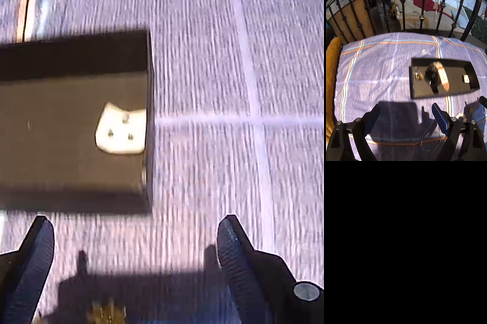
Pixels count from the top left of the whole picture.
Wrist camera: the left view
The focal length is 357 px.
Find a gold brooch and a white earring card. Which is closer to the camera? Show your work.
Gold brooch: at (108, 319), depth: about 15.8 cm
White earring card: at (121, 130), depth: about 20.4 cm
Compare the depths: 15.8 < 20.4
Closer: gold brooch
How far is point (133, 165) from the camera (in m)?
0.197
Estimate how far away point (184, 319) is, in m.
0.154
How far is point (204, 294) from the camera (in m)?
0.158
